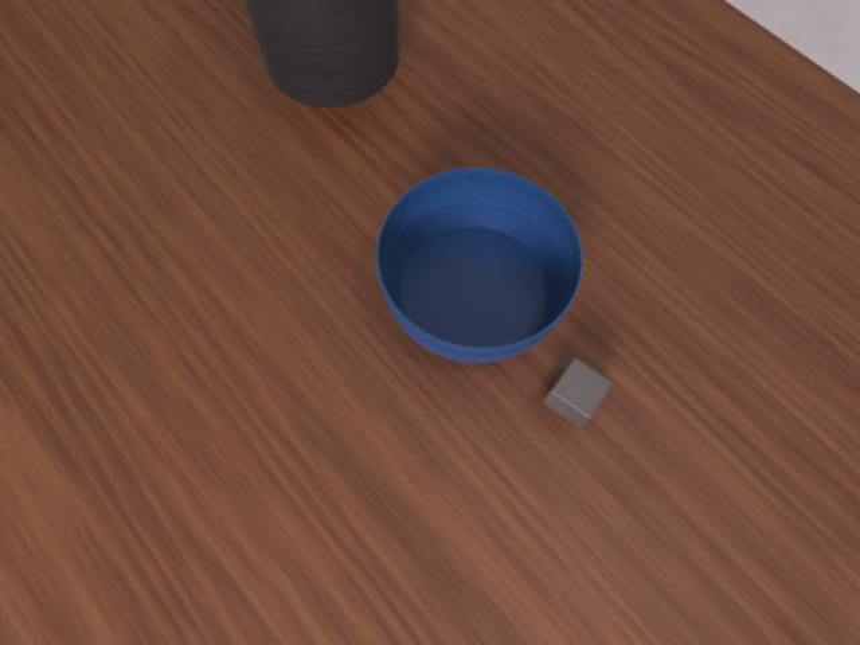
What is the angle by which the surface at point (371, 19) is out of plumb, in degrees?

1

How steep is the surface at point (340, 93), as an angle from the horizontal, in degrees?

88

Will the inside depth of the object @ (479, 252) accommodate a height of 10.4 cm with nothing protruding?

no

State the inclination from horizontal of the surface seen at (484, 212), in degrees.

68

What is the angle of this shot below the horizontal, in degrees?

67

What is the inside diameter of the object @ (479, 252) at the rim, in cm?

11.5

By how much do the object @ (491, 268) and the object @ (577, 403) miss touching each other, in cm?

2.0

